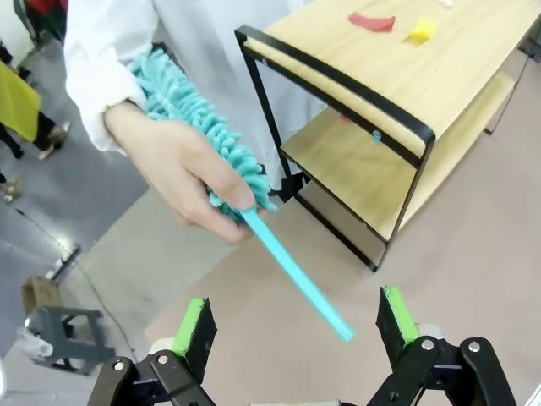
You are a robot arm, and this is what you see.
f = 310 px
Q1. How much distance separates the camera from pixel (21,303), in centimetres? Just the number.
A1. 172.5

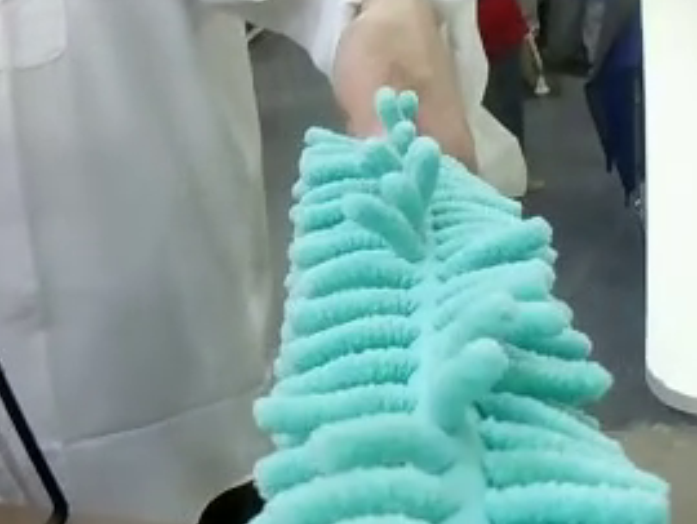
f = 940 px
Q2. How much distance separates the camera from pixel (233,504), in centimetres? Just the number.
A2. 78.8

